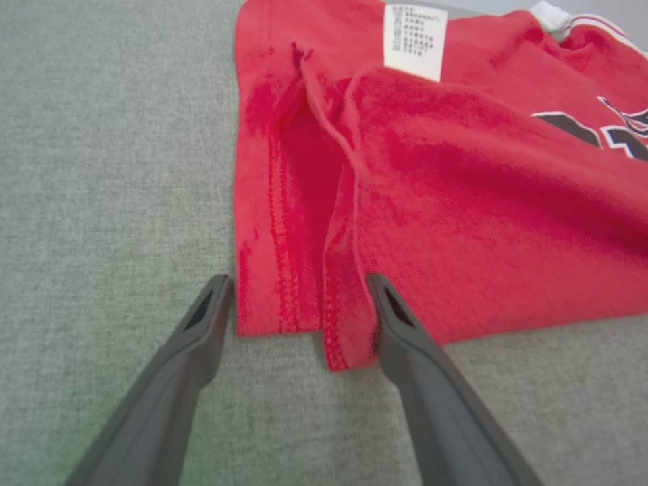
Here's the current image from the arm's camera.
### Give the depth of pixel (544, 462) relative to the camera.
9.7 cm

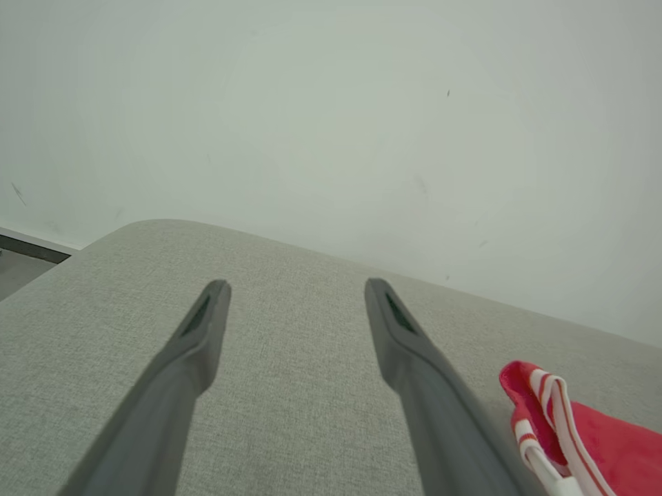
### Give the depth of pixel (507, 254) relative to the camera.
74.9 cm

